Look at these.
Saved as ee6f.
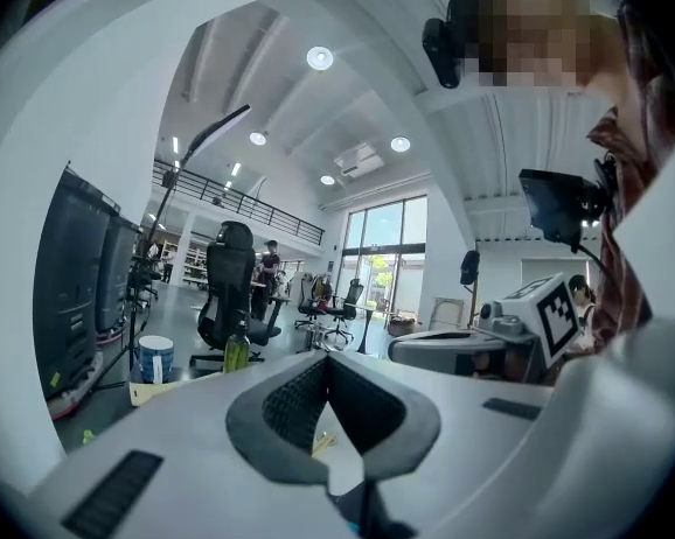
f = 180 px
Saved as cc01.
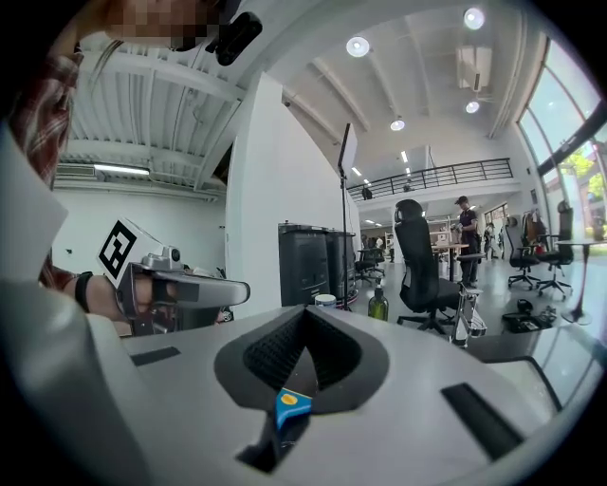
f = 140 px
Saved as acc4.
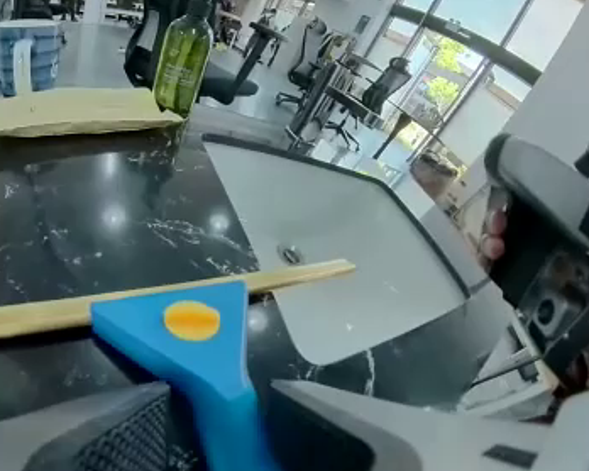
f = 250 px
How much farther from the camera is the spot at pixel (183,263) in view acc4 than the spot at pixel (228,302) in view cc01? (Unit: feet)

0.1

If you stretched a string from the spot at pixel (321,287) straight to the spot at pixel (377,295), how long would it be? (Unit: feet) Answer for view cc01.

3.3

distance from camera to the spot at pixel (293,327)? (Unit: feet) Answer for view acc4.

0.6

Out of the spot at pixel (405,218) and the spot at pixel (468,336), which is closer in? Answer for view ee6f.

spot at pixel (468,336)

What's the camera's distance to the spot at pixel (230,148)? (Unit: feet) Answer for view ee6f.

15.5

